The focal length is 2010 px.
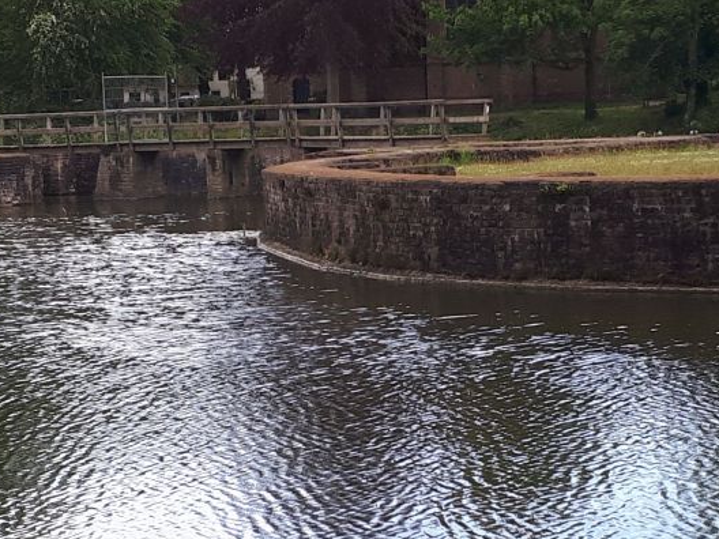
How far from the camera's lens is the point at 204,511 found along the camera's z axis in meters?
11.1

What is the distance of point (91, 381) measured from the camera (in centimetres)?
1548

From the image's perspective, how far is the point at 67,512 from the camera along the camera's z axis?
11176 mm

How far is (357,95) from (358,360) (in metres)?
40.2

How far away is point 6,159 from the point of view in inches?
1583

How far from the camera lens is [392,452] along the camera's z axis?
40.6 ft

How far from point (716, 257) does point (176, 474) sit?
8.71 metres

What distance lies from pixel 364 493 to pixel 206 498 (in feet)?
2.93

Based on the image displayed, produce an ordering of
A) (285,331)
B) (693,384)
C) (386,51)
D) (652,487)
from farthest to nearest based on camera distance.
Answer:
(386,51), (285,331), (693,384), (652,487)

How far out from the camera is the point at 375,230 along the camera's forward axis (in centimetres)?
2234

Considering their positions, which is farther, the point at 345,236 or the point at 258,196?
the point at 258,196

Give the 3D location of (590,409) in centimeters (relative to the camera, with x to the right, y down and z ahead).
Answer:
(157, 95, 1361)

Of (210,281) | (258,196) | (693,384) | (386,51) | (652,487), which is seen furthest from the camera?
(386,51)

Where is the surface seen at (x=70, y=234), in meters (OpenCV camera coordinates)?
(-4.43, -0.53, 30.80)

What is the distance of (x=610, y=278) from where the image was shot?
19.9 metres

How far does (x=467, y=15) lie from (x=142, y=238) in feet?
68.6

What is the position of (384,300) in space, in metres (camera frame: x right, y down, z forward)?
(0.25, 0.31, 20.09)

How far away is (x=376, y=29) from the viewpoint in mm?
52748

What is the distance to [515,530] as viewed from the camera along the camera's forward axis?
34.1ft

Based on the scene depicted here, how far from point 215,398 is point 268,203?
1281cm

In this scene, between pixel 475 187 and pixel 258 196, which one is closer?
pixel 475 187

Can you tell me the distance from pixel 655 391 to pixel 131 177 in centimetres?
2779

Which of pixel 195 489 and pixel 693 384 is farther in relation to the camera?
pixel 693 384
